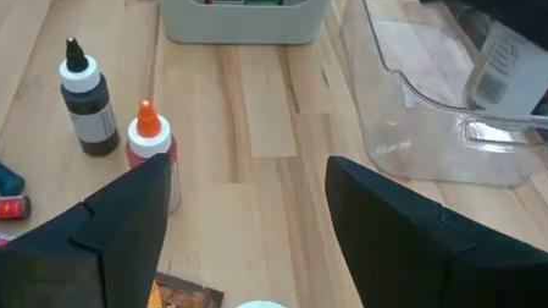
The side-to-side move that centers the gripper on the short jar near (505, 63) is 0.207 meters to the right.
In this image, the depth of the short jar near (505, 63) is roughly 0.298 meters.
